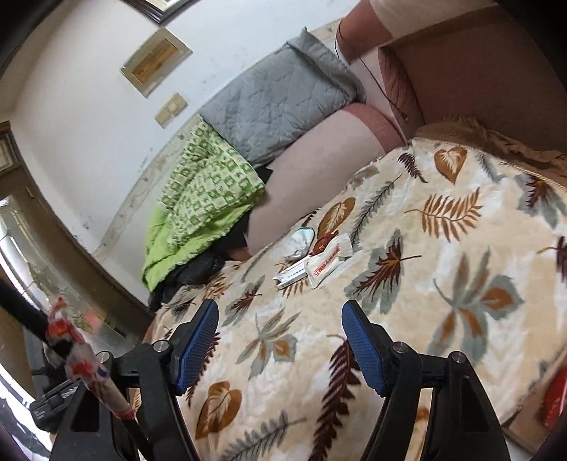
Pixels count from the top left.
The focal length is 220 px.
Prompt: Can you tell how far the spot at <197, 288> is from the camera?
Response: 78.9 cm.

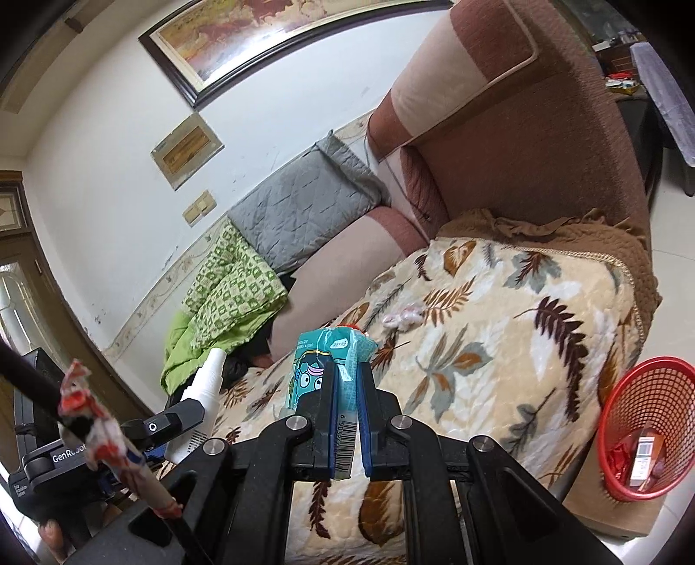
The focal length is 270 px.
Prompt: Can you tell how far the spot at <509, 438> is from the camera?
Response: 23.6 cm.

